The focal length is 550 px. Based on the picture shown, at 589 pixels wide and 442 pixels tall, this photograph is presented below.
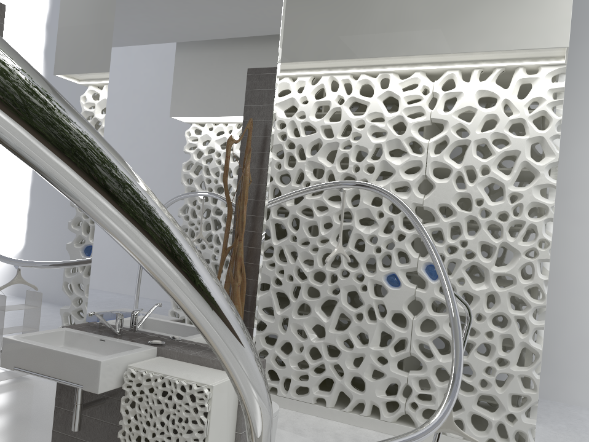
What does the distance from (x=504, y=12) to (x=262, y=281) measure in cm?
307

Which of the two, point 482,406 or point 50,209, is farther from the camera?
point 50,209

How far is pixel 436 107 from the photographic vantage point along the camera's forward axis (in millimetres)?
4608

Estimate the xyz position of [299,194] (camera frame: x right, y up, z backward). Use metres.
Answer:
(0.04, 0.21, -4.35)

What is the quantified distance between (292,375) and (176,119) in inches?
116

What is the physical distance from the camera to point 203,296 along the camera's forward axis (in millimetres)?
646

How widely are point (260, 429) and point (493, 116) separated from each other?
3.94 metres

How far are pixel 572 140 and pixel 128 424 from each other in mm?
5706

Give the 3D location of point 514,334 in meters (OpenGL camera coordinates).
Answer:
(1.72, -0.88, -4.27)

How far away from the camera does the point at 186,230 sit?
2886mm

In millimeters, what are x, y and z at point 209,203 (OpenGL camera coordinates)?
(-440, 90, -2834)

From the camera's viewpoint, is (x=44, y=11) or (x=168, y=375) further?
(x=44, y=11)

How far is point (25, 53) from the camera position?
10.1 m

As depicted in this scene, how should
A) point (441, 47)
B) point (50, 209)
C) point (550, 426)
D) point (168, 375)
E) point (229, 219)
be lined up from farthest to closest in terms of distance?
point (50, 209)
point (550, 426)
point (441, 47)
point (229, 219)
point (168, 375)

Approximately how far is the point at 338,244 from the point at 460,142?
1.37 metres

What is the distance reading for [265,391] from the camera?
3.18 ft

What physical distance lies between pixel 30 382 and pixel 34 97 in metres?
4.96

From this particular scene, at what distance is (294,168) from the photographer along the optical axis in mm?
5129

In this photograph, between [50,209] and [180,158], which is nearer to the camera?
[180,158]

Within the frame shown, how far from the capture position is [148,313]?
9.72ft

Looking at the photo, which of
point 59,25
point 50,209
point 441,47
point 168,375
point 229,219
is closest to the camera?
point 168,375

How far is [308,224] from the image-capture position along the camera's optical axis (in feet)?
16.6

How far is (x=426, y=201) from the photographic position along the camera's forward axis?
4.60m
